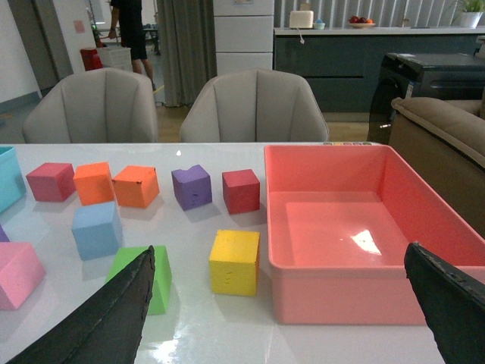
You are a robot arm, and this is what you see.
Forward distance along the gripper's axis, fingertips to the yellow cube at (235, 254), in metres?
0.213 metres
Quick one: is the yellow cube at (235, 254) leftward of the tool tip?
yes
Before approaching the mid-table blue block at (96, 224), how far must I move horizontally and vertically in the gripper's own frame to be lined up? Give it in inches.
left by 8.8 inches, then down by 7.9 inches
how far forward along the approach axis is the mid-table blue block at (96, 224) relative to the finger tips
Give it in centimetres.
27.8 centimetres
